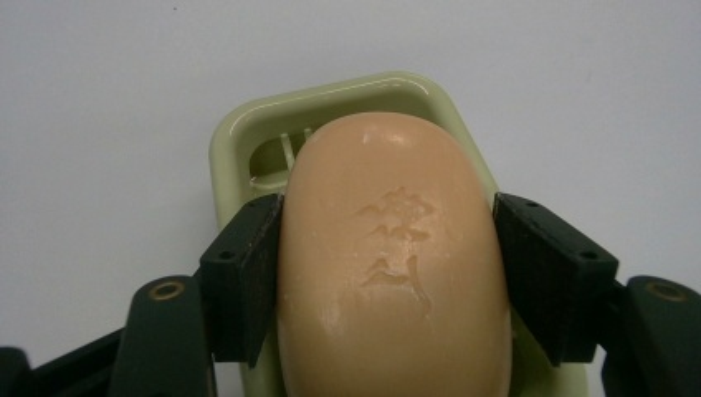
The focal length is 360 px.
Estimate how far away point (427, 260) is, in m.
0.075
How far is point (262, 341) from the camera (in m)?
0.077
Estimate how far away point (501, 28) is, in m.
0.184
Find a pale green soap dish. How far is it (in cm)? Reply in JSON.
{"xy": [263, 131], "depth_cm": 12.5}
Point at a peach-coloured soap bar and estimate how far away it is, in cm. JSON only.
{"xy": [395, 326], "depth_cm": 7.0}
